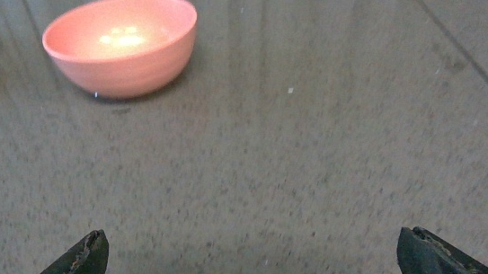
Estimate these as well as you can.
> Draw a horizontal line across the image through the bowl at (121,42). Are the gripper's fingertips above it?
no
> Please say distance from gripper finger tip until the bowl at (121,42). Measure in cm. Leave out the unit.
32.4
